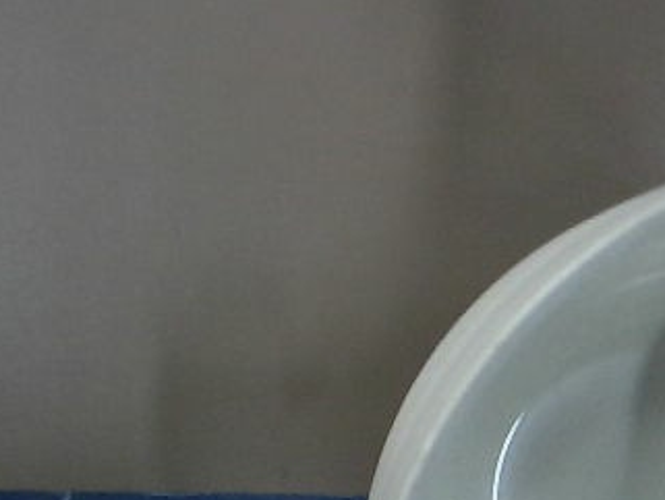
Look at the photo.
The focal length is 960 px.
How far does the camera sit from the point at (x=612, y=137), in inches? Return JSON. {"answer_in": 8.0}
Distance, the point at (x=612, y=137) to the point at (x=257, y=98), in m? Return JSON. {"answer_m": 0.075}
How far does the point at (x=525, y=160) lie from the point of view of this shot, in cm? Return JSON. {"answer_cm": 20.1}
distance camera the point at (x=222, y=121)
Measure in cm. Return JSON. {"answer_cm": 18.8}
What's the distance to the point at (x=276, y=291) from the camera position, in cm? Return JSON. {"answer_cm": 19.5}
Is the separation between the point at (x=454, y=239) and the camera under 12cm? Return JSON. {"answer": false}
